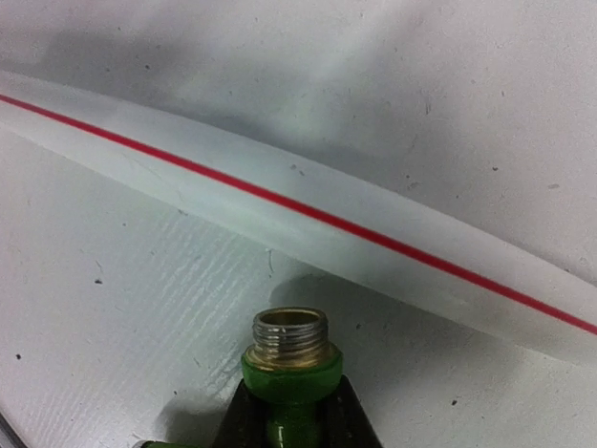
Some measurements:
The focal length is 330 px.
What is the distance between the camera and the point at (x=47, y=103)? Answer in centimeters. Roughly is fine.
12
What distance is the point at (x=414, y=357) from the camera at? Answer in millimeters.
94
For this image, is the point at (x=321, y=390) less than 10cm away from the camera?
yep
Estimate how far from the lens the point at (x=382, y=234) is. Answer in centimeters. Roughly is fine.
10
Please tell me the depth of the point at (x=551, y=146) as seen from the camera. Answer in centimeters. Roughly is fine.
9
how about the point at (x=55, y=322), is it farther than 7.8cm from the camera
yep
